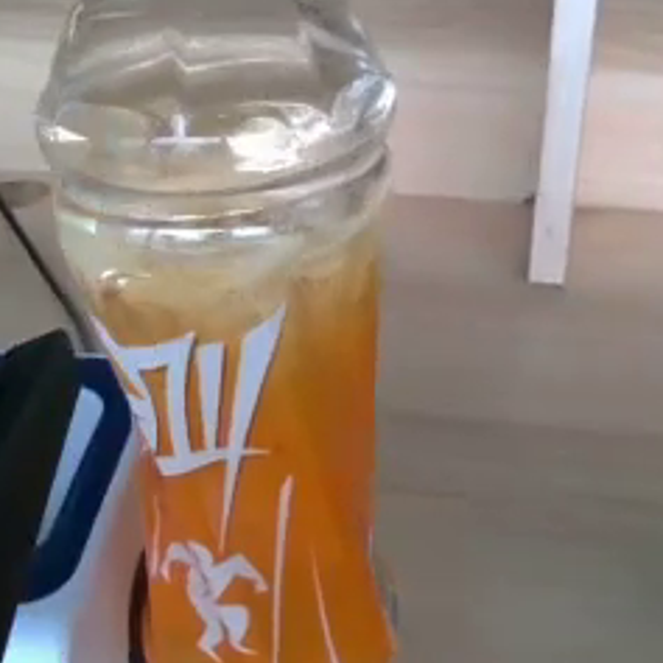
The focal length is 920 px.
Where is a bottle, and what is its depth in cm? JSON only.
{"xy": [216, 102], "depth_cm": 14.4}
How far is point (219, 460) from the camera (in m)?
0.180
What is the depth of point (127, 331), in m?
0.164
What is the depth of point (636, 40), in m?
0.462
